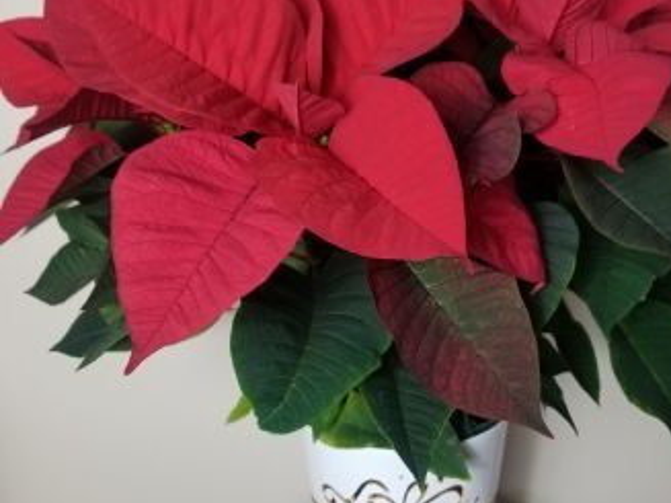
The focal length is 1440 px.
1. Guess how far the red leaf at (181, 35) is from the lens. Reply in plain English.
The red leaf at (181, 35) sits 34.6 inches from the camera.
